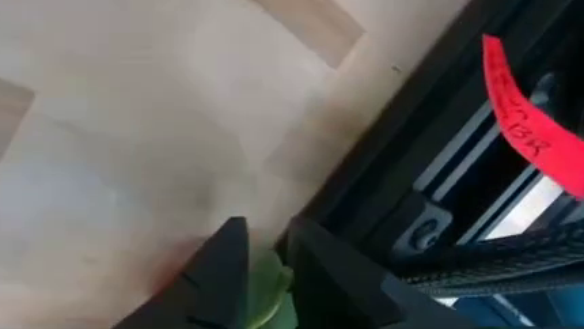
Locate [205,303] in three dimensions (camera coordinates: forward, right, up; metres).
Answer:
(0.064, -0.013, -0.020)

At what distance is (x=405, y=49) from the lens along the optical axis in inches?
4.32

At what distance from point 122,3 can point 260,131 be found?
0.042m

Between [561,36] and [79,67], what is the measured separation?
0.108 m

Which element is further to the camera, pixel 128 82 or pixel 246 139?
pixel 246 139

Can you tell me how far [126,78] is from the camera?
74 mm

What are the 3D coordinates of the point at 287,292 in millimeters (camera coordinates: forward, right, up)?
(111, -1, -32)

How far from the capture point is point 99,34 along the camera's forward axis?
0.068 metres

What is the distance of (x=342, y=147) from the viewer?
0.119 m

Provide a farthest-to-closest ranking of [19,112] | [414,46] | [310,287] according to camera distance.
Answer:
[414,46] > [310,287] > [19,112]

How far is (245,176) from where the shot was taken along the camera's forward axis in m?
0.104

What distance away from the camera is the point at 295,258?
10.1 cm

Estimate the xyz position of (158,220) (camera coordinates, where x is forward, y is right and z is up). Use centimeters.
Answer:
(9.7, -3.0, -1.3)

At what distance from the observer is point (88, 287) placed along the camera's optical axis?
0.320 feet

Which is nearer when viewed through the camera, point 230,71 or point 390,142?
point 230,71

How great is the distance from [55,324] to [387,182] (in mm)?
87

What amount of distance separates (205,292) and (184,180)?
0.112ft

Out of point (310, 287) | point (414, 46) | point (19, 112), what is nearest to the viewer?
point (19, 112)

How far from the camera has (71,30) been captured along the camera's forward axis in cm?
6.5

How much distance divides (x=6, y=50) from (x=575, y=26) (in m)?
0.121

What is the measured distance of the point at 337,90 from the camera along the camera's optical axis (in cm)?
10.5

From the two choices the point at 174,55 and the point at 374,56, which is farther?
the point at 374,56

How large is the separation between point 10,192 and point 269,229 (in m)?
0.066
